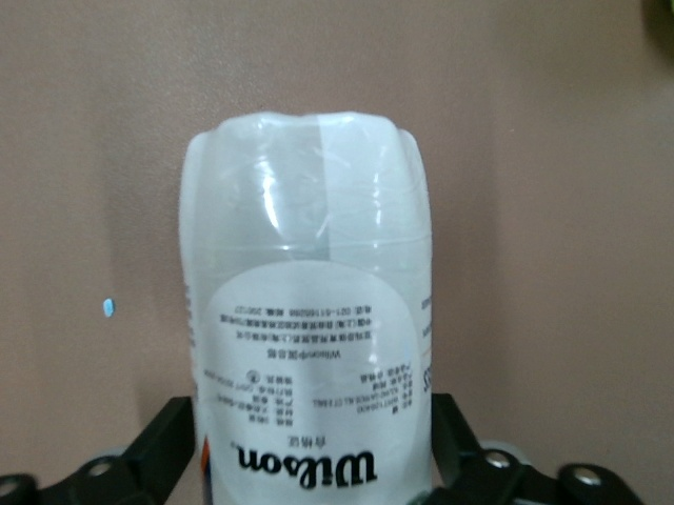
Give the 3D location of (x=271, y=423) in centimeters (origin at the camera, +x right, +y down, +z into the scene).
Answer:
(-1.7, 4.2, 10.1)

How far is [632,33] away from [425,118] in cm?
9.4

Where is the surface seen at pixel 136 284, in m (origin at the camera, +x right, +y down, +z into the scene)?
(-0.080, 0.012, 0.160)

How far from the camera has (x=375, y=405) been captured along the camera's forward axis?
10.3cm

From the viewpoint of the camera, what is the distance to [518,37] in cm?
16.3

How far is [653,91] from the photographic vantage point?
0.562 ft

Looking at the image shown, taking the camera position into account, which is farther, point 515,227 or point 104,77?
point 515,227

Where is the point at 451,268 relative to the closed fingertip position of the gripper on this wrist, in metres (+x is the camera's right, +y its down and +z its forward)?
(0.058, -0.054, 0.008)

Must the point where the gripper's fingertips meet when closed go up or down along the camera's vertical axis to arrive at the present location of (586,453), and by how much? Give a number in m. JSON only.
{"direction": "down", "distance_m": 0.034}

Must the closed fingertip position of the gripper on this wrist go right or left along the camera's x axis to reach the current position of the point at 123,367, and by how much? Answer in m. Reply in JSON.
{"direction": "left", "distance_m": 0.076}

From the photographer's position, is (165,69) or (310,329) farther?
(165,69)

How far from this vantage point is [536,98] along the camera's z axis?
0.167m

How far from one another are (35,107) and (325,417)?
0.499 ft

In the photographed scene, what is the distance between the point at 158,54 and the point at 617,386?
0.790ft

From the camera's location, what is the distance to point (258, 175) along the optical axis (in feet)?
0.324

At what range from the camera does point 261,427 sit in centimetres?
10.1

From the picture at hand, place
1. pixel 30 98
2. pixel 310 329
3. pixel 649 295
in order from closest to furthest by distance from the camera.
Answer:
pixel 310 329, pixel 30 98, pixel 649 295

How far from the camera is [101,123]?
152mm

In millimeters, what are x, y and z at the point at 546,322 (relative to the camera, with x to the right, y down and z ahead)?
(91, 30, 179)

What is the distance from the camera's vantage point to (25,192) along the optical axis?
0.498 ft

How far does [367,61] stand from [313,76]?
22 millimetres

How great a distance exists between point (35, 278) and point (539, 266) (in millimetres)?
205

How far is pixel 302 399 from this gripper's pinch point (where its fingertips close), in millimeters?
69

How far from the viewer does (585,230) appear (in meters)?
0.176

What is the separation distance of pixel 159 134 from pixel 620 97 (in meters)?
0.189

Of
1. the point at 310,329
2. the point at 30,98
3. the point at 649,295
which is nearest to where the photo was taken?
the point at 310,329
